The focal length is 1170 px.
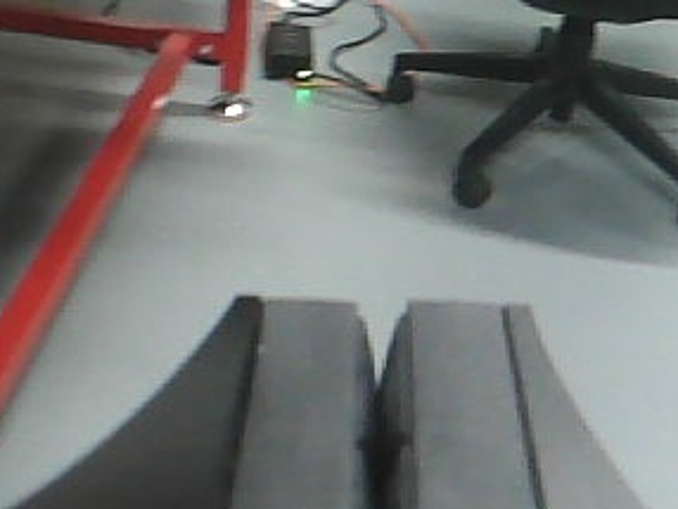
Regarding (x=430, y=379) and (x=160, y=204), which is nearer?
(x=430, y=379)

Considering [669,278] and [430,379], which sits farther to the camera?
[669,278]

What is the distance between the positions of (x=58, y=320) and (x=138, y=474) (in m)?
1.514

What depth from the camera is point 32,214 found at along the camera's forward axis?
5.862 ft

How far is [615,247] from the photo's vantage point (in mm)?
1882

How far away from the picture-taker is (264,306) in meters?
0.114

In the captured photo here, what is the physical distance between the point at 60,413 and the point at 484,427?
1364 mm

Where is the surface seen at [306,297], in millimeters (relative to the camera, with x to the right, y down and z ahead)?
(-42, 55, 1549)

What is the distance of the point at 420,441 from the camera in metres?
0.096

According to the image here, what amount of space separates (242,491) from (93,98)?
210.9 centimetres

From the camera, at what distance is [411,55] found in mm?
2269

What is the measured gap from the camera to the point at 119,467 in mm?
87

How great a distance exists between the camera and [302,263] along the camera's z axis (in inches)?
68.45

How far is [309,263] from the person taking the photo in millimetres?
1743

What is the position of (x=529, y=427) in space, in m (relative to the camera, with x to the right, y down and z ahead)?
(0.016, 0.014, 0.099)

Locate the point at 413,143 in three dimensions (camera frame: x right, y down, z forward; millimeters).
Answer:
(135, -202, 2108)

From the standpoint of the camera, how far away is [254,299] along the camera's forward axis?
11.6cm

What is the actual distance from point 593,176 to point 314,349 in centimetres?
202.6

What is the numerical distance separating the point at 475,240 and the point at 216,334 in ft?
5.793

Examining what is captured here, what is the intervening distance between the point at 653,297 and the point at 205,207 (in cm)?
70.1
